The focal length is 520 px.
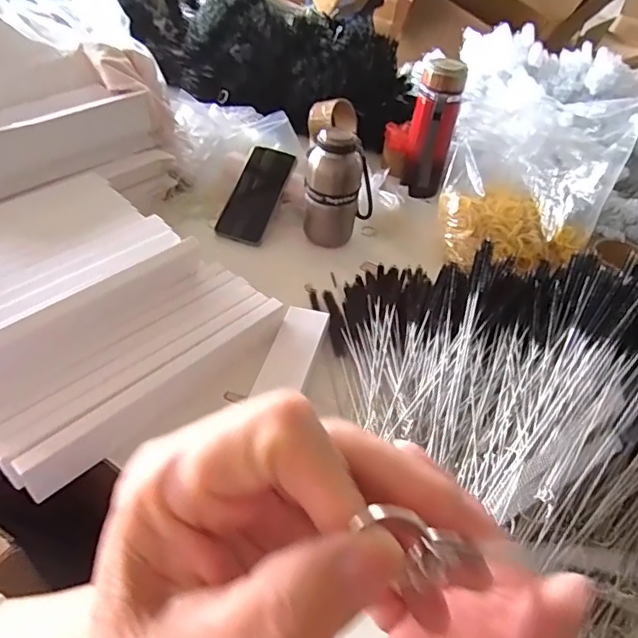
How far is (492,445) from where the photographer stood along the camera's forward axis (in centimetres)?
46.0

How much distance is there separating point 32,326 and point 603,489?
1.739 feet

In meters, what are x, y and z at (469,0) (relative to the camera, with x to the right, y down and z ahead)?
(0.575, -1.222, 1.978)

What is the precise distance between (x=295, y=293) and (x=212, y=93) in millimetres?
527

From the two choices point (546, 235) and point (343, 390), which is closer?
point (343, 390)

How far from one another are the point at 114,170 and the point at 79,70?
0.697ft

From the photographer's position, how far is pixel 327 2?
1801 millimetres

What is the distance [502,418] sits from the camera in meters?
0.477

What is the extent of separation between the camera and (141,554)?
5.59 inches

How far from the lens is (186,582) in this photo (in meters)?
0.142

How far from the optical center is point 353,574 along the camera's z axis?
132mm

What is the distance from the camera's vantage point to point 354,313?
0.636 meters

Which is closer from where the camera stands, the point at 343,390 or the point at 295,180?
the point at 343,390

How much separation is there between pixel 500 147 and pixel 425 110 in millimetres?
141

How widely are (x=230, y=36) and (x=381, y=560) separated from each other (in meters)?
1.026

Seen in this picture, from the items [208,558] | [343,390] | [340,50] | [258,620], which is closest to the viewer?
[258,620]

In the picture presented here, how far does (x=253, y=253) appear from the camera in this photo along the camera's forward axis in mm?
743

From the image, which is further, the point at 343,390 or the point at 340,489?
the point at 343,390

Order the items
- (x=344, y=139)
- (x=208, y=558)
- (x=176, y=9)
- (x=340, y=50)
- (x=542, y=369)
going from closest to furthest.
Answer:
(x=208, y=558), (x=542, y=369), (x=344, y=139), (x=340, y=50), (x=176, y=9)

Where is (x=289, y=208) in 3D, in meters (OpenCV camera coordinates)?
(-0.045, -0.168, 0.787)

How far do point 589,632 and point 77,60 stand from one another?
3.044 ft

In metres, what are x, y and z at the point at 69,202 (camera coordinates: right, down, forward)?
(-0.298, -0.139, 0.618)

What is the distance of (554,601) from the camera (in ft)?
0.500
